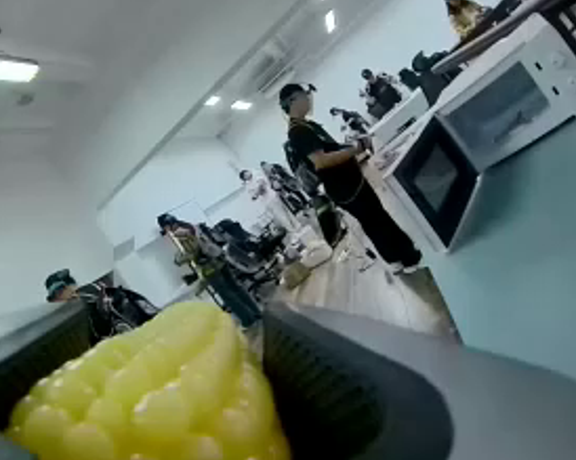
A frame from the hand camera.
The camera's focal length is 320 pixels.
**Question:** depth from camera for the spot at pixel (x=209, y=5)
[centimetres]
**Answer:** 223.3 cm

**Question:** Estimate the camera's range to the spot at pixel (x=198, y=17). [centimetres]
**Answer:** 228.5 cm

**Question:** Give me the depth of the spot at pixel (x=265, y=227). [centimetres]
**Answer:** 535.5 cm

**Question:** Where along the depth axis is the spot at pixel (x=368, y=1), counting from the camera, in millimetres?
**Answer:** 4931 mm

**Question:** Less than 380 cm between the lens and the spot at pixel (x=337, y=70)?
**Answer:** no

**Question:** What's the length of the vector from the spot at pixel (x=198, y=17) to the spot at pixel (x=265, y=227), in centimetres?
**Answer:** 357.9 cm

